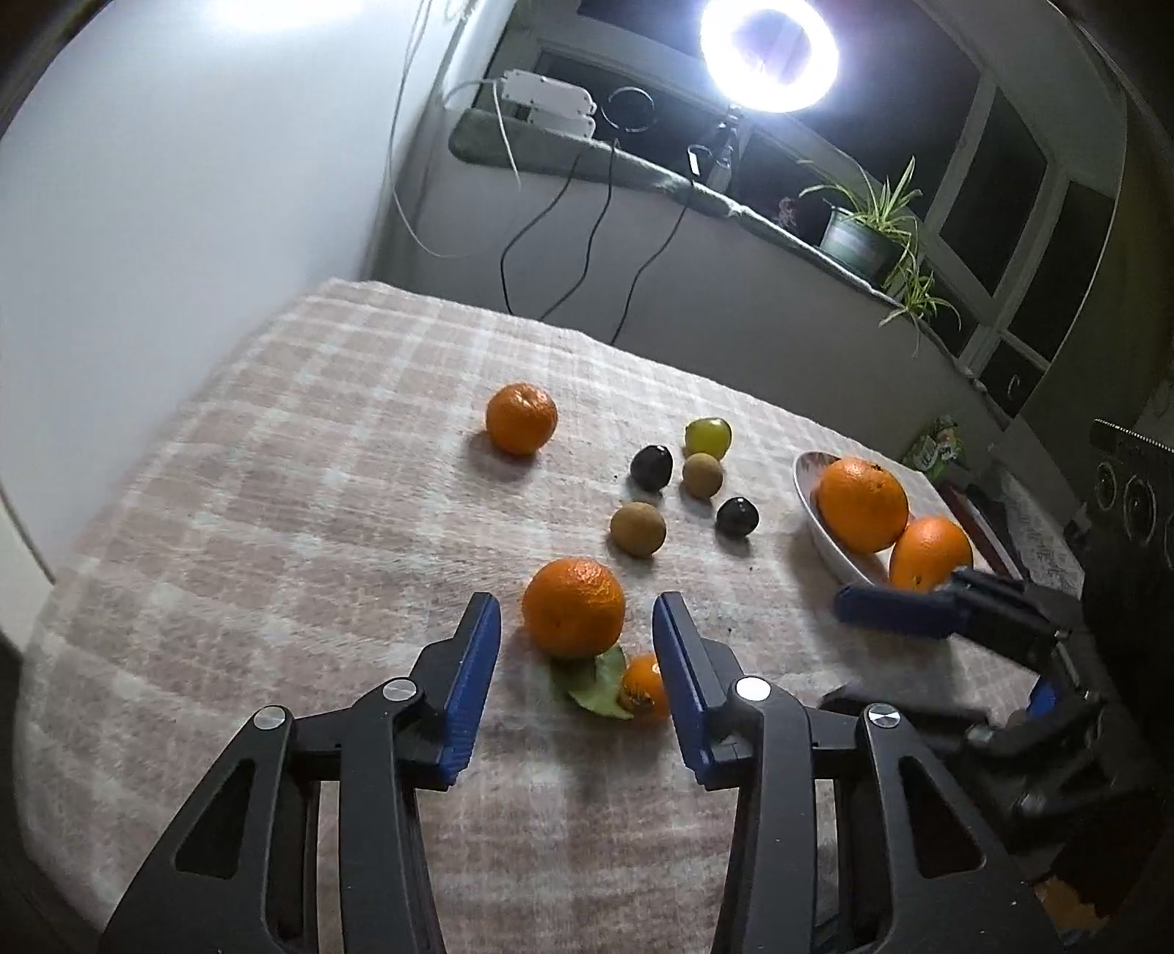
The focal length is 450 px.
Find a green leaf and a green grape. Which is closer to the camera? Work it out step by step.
Green leaf: pixel (588, 680), depth: about 15.3 cm
Green grape: pixel (706, 435), depth: about 30.1 cm
Compare the depths: 15.3 < 30.1
Closer: green leaf
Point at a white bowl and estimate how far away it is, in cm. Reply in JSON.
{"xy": [833, 555], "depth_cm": 23.6}
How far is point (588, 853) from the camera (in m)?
0.107
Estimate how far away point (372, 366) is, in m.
0.259
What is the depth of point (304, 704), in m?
0.111
